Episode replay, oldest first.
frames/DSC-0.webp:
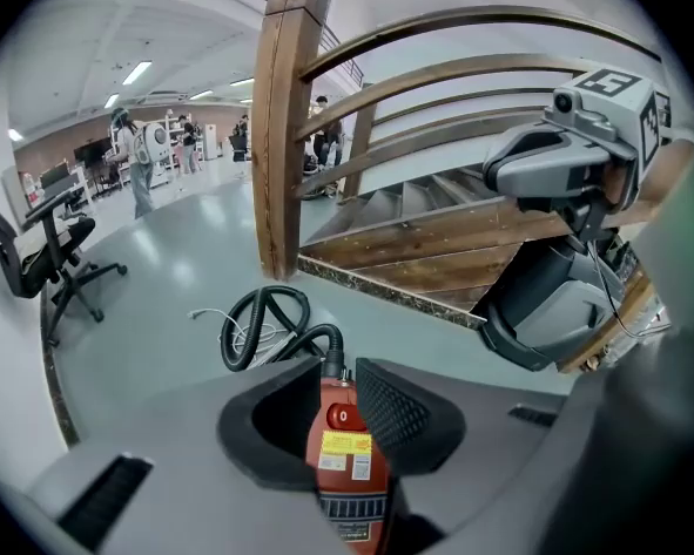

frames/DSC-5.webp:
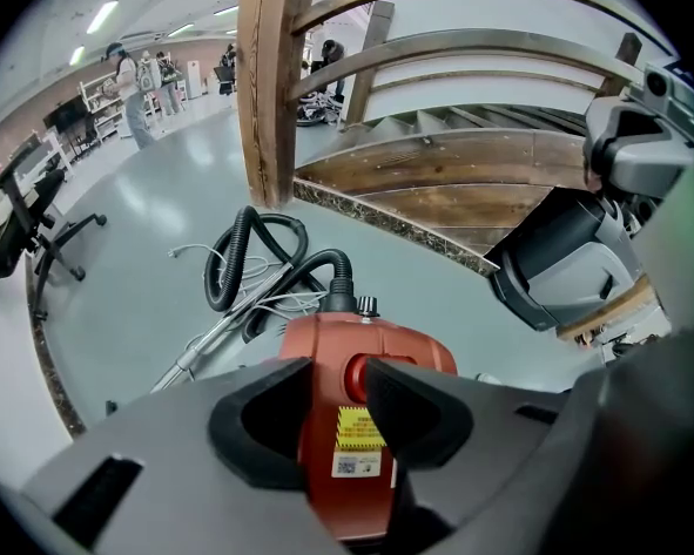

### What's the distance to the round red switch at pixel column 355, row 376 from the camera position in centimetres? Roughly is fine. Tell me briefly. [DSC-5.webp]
The depth is 12 cm.

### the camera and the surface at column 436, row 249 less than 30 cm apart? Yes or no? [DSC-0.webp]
no

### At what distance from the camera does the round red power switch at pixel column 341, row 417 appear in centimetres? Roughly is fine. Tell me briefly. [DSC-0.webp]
Maybe 18 cm.

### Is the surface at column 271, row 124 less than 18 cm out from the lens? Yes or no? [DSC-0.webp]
no

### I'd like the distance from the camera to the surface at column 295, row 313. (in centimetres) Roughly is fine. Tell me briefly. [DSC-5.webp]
Approximately 53 cm.

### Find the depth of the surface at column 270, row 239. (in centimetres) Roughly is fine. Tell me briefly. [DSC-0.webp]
Roughly 75 cm from the viewpoint.

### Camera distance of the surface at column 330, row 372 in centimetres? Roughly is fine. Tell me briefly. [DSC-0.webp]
Roughly 37 cm.

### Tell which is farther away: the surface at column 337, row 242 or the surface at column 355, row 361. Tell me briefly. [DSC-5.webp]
Looks like the surface at column 337, row 242.

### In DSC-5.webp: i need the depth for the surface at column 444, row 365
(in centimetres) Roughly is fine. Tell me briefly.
It's 14 cm away.

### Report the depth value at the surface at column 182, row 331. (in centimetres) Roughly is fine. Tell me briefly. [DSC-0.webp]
56 cm or so.

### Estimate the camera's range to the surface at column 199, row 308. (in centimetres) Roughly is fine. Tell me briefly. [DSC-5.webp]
Somewhere near 46 cm.

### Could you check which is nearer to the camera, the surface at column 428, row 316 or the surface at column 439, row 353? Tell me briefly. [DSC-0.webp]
The surface at column 439, row 353 is closest.

